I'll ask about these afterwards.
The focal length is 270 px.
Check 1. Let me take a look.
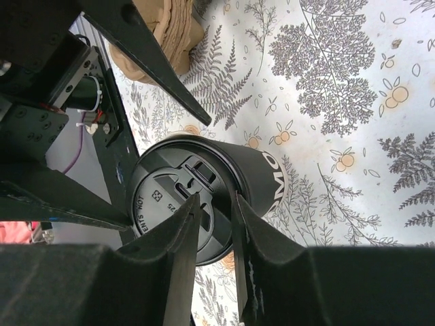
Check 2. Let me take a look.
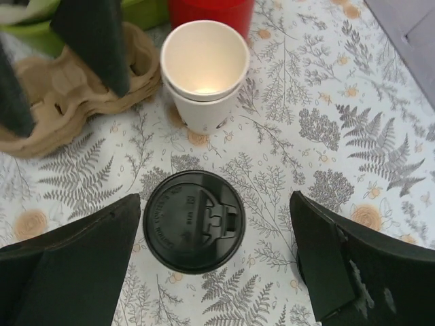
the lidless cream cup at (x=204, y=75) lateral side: left
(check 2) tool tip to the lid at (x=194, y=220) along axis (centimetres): 2.7
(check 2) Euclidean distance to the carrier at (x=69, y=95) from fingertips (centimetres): 25.2
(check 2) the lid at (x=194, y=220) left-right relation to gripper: left
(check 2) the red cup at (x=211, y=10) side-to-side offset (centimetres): left 0.6
